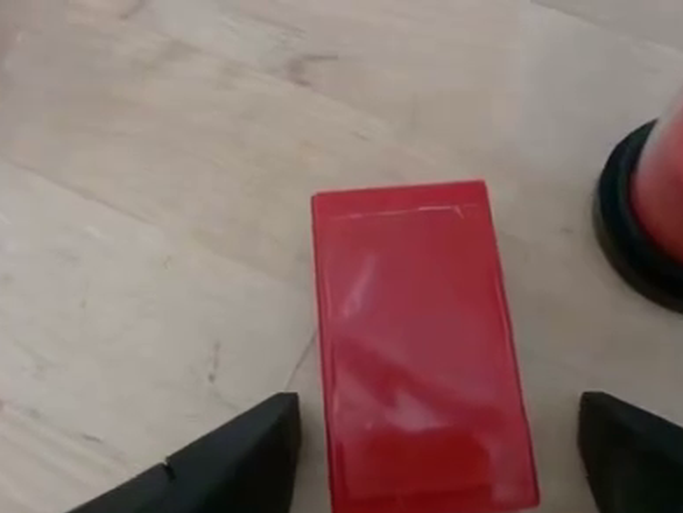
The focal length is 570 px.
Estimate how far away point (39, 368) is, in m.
0.119
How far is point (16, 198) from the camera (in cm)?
13.2
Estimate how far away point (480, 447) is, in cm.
9.3
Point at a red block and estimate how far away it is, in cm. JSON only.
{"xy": [417, 351], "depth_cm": 9.7}
